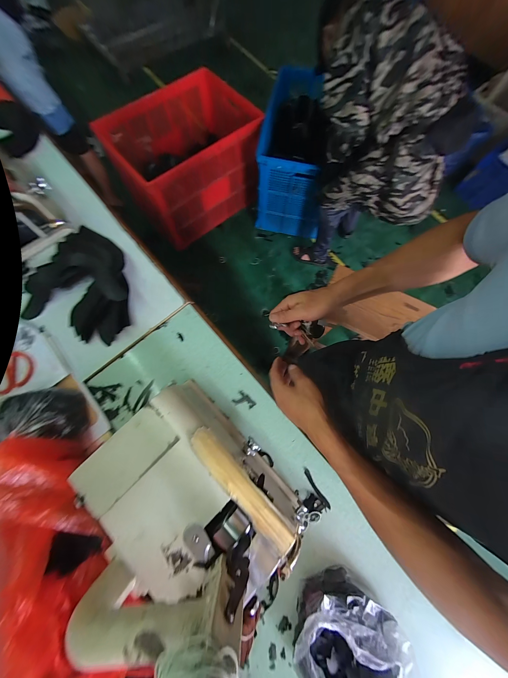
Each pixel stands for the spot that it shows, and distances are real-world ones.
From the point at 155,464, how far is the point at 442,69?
1.539m

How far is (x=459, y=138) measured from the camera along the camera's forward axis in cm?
89.2

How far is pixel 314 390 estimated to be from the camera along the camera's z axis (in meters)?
0.335

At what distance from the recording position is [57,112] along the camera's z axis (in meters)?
1.099

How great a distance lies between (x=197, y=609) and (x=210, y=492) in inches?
5.33

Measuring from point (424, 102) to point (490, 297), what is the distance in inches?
44.05

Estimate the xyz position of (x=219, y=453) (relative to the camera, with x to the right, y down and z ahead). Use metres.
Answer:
(-0.063, 0.207, 0.397)

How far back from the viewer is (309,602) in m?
0.415

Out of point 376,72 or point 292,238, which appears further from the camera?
point 292,238

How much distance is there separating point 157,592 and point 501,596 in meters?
0.436

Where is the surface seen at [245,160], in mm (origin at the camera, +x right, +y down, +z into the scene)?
(-53, -1118, 1371)

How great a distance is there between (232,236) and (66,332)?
50.89 inches

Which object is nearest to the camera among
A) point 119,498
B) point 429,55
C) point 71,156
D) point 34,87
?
point 119,498

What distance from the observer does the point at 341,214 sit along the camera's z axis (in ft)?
4.062

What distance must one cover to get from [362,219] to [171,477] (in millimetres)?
1973

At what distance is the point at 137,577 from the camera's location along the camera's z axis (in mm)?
348

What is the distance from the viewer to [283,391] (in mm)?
353

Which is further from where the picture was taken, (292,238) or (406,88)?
(292,238)

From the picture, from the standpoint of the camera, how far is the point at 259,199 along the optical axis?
4.630 ft

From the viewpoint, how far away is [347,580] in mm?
446

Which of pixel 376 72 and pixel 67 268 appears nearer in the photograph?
pixel 67 268

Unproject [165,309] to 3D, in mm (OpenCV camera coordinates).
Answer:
(-244, -82, 605)

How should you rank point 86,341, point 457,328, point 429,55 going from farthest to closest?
point 429,55 > point 86,341 > point 457,328
